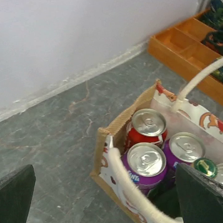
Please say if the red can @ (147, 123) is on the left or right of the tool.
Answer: right
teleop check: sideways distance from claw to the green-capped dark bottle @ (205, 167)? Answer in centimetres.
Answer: right by 10.4 centimetres
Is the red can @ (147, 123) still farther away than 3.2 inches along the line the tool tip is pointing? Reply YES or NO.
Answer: YES
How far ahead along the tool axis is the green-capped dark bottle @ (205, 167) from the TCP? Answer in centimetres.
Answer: 5.4 centimetres
